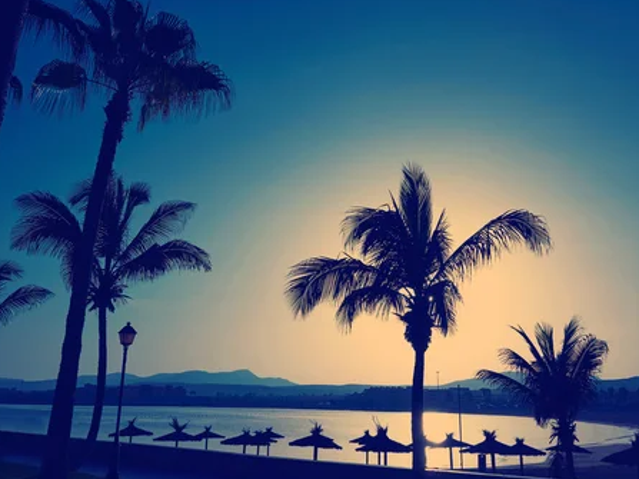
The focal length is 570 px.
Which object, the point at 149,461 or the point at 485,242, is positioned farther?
the point at 149,461

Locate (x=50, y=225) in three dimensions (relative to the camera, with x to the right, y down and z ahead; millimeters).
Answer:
(-7396, -387, 16217)

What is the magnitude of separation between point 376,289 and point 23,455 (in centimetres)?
2124

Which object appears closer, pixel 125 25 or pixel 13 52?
pixel 13 52

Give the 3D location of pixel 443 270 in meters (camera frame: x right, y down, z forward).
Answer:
(2.84, 0.72, 12.86)

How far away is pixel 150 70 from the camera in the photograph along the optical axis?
514 inches

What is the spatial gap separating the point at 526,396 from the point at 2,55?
20.4 meters

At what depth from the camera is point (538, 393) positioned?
20.9 meters

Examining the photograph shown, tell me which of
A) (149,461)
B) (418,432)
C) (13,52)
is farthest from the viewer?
(149,461)

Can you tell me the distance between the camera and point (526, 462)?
66.5 meters

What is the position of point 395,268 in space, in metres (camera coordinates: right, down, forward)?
(1.71, 0.64, 12.73)

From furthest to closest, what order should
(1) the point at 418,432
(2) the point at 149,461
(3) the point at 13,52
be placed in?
(2) the point at 149,461, (1) the point at 418,432, (3) the point at 13,52

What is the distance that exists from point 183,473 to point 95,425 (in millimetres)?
3506

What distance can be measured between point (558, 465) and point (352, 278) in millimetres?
12732

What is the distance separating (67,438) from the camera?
37.1ft

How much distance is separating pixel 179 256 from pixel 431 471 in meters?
10.9

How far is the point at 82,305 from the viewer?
11912mm

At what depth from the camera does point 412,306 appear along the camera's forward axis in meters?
12.5

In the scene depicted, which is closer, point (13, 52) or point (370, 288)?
point (13, 52)

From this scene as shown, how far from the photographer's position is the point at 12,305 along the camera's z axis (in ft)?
88.0

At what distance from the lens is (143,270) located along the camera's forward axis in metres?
19.9

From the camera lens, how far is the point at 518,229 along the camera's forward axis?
41.5ft

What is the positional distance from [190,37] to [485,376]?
15.9 m
